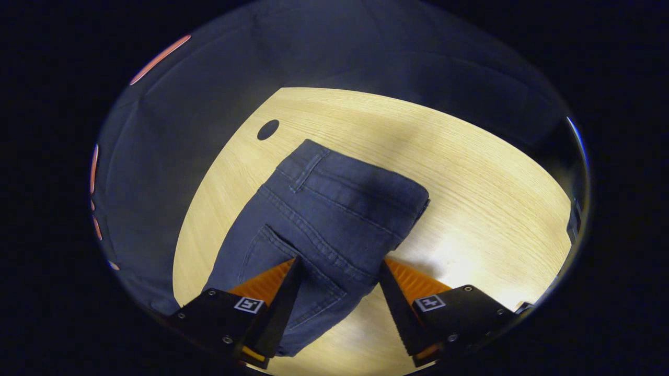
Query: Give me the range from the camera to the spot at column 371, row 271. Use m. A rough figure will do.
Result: 0.13 meters
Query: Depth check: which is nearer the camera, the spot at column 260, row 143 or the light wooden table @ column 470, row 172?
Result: the light wooden table @ column 470, row 172
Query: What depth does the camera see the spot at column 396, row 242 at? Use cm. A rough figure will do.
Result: 13 centimeters
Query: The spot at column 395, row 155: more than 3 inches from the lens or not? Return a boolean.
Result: true
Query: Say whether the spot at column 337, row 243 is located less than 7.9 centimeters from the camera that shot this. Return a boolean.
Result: false
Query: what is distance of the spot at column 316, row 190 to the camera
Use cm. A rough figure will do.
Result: 18 centimeters
